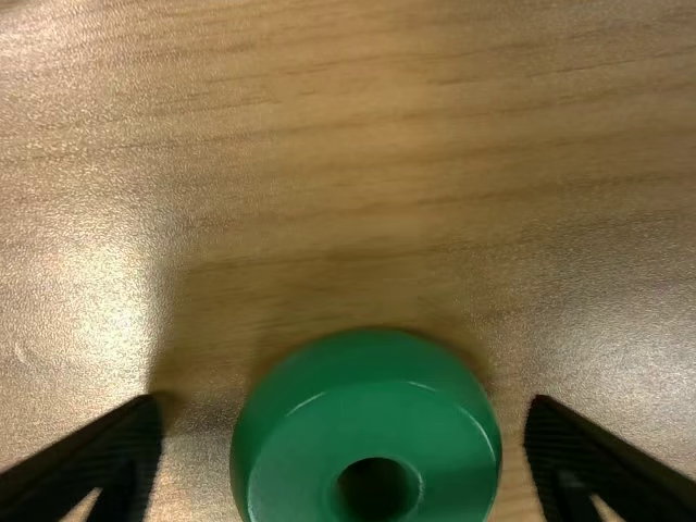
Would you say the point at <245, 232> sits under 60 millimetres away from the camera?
No
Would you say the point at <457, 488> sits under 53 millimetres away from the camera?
No
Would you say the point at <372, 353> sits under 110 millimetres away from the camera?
Yes
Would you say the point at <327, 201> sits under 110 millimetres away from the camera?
Yes
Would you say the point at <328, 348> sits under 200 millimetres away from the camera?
Yes
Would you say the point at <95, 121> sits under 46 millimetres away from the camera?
No
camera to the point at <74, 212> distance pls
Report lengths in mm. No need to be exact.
85 millimetres
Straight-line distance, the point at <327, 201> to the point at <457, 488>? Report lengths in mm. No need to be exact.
64 millimetres
